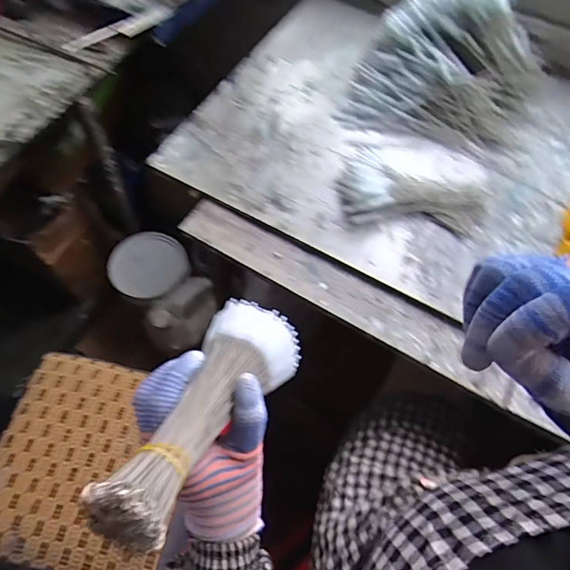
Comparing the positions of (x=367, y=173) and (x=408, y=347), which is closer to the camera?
(x=408, y=347)

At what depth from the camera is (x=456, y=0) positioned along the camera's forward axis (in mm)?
687

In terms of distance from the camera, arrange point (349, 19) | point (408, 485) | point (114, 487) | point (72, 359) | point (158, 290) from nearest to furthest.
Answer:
point (114, 487) < point (408, 485) < point (72, 359) < point (349, 19) < point (158, 290)

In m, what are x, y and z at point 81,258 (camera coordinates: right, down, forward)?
(-0.532, -0.069, 1.183)

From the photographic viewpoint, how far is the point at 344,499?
0.57m

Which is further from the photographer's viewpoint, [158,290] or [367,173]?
[158,290]

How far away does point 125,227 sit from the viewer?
1.30 m

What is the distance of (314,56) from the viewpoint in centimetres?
82.3

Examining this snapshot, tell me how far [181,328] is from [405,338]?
59.5cm

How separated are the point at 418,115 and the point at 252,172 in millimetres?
286

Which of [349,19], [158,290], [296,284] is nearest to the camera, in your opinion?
[296,284]

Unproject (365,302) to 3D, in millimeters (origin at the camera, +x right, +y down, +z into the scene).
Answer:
(109, 23, 619)

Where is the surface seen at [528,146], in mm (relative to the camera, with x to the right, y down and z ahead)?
(391, -223, 739)

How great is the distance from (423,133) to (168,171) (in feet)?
1.34

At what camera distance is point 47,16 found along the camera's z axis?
0.84 meters

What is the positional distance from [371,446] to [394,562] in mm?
379

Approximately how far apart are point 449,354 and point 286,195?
1.049 ft

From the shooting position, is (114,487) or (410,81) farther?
(410,81)

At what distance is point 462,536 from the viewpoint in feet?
0.81

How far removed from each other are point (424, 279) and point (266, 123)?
14.31 inches

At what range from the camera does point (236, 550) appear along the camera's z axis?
33.5cm

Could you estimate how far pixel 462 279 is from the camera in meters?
0.63

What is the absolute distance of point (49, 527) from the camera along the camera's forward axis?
58.8 centimetres
